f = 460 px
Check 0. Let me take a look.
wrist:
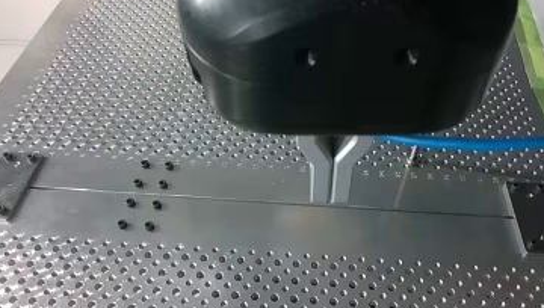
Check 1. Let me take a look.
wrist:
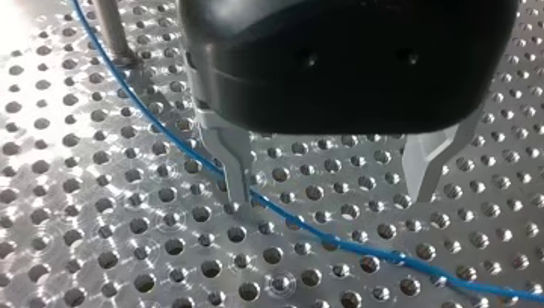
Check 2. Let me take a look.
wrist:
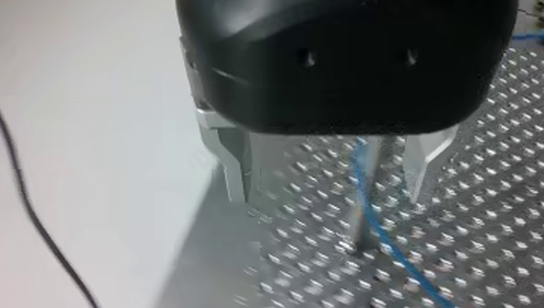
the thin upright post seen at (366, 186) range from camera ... 10 in
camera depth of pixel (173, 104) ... 16 in
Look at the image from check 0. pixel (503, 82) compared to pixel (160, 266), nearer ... pixel (160, 266)
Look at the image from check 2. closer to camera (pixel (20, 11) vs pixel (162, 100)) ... pixel (162, 100)
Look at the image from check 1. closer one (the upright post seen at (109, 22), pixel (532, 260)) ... pixel (532, 260)
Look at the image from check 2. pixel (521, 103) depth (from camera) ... 16 in
